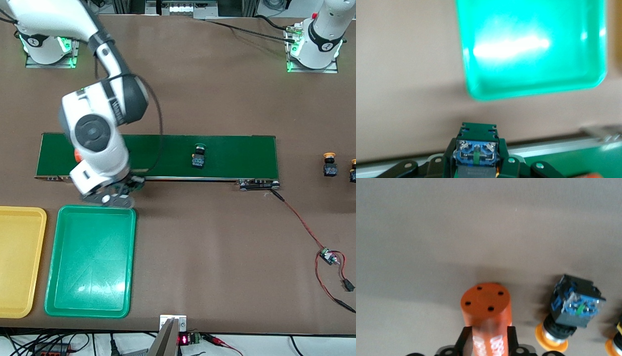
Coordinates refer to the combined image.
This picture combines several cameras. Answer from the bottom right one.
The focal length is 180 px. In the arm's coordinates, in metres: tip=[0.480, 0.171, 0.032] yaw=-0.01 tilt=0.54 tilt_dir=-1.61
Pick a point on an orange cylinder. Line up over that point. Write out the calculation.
Orange cylinder: at (486, 304)
Going straight down, the gripper lands at: (489, 337)
Error right in the picture ≈ -0.002 m
Error up in the picture ≈ 0.031 m
Picture right, in the arm's axes = (cos(yaw), sin(yaw)) = (cos(-0.01), sin(-0.01)) = (1.000, -0.010)
Picture up, in the arm's axes = (-sin(yaw), cos(yaw)) = (0.010, 1.000)
Move = error right × picture right + error up × picture up = -0.002 × (1.000, -0.010) + 0.031 × (0.010, 1.000) = (-0.002, 0.031) m
New position = tip + move = (0.480, 0.171) + (-0.002, 0.031) = (0.478, 0.202) m
Length of the move = √((-0.002)² + 0.031²) = 0.031 m
Lined up before moving (within 0.02 m)? 0.031 ≥ 0.02, so no
